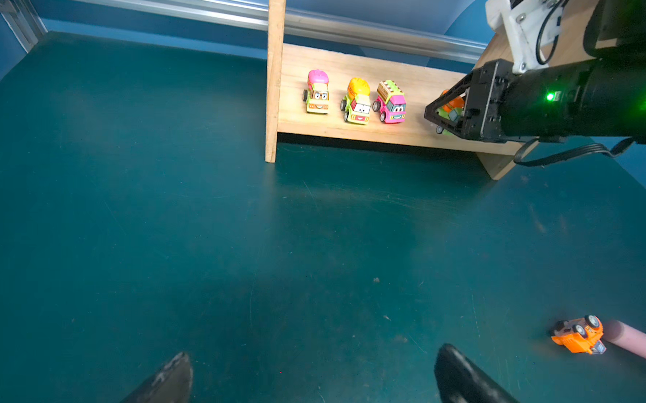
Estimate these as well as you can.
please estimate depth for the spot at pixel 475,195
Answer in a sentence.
As far as I can tell, the spot at pixel 475,195 is 39.8 centimeters from the camera.

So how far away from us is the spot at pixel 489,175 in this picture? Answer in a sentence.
From where the picture was taken, the spot at pixel 489,175 is about 43.4 centimeters away.

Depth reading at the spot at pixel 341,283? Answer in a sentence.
The estimated depth of the spot at pixel 341,283 from the camera is 26.2 centimeters.

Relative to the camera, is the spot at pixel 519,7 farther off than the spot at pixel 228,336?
yes

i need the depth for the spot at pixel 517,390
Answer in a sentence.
In camera coordinates, the spot at pixel 517,390 has a depth of 23.9 centimeters.

